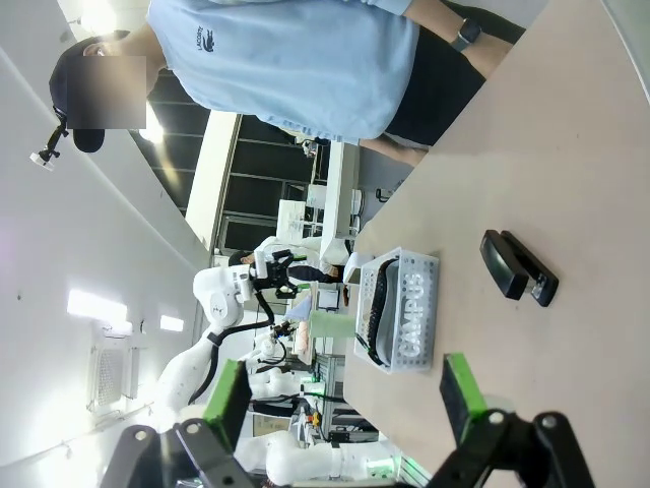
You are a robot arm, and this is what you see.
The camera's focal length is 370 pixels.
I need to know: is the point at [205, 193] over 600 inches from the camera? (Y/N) N
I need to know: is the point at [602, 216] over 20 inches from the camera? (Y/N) N
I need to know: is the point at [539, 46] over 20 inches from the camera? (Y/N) N
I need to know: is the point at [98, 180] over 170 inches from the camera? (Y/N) N
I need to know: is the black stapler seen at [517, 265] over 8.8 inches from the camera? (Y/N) Y
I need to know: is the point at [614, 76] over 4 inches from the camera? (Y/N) Y
